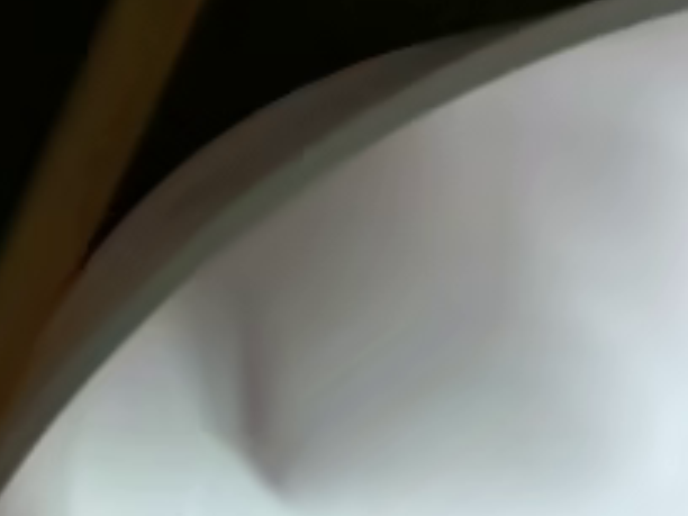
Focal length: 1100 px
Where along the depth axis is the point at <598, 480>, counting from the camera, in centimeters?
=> approx. 12.3 cm
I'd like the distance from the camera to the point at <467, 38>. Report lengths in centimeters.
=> approx. 10.6 cm
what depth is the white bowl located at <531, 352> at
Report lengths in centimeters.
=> approx. 11.4 cm
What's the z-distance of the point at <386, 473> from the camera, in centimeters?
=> approx. 11.5 cm
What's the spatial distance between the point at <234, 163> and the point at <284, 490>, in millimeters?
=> approx. 35 mm
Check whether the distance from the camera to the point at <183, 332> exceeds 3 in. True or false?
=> true
